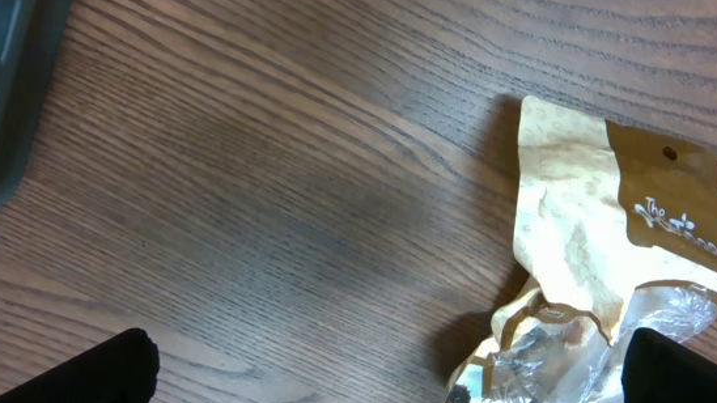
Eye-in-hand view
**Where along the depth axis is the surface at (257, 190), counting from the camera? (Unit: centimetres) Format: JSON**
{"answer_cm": 22.1}

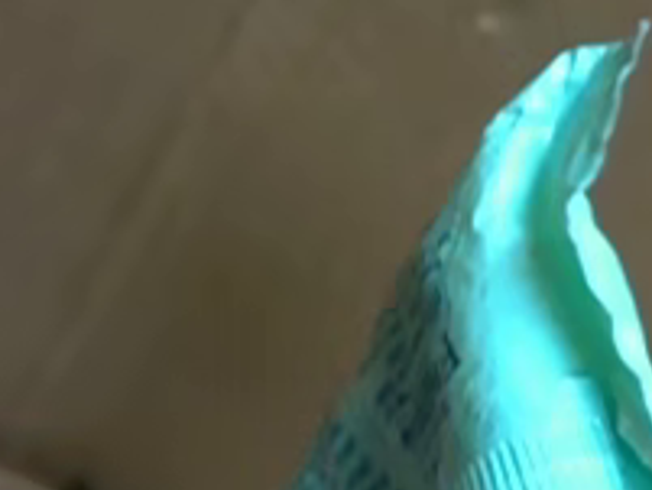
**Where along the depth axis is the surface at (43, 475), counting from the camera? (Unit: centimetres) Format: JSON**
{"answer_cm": 36.2}

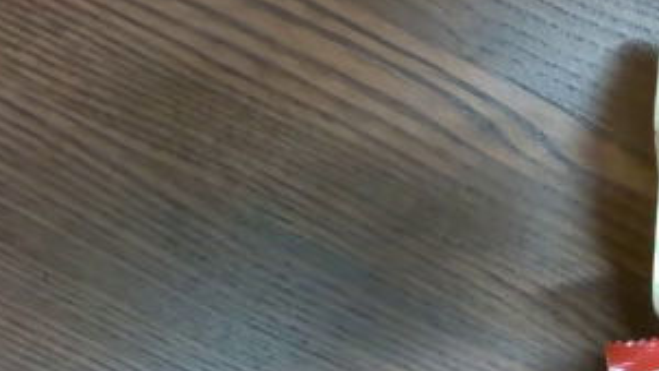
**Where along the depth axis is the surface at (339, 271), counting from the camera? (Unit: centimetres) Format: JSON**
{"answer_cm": 22.6}

